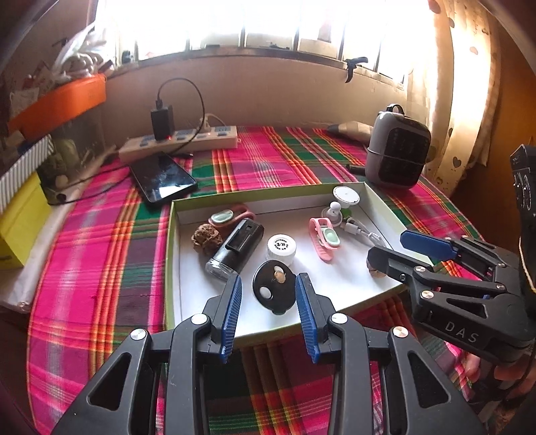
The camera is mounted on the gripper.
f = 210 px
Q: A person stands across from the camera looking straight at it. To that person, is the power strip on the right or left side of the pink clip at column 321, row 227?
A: Right
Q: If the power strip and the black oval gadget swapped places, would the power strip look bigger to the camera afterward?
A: Yes
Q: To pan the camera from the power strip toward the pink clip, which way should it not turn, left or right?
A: Left
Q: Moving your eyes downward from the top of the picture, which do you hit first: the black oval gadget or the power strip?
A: The power strip
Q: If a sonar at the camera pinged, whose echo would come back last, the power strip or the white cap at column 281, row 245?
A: The power strip
